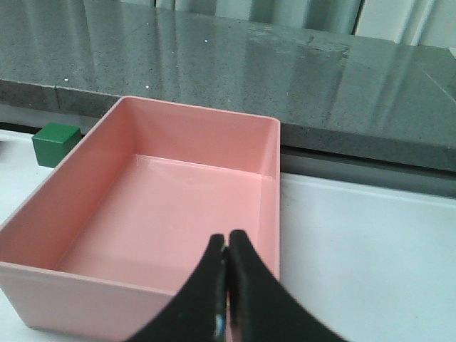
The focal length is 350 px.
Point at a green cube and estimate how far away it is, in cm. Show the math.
Location: (53, 142)
Edge pixels: (37, 158), (69, 125)
Apparent size = sqrt((69 - 37)^2 + (158 - 125)^2) = 46 px
Physical size: about 6.8 cm
Depth = focal length * physical size / apparent size = 350 * 6.8 / 46 = 51.7 cm
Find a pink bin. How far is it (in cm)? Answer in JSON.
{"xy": [108, 239], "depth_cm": 42.7}
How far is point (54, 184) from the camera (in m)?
0.366
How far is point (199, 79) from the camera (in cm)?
64.2
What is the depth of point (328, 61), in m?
0.817
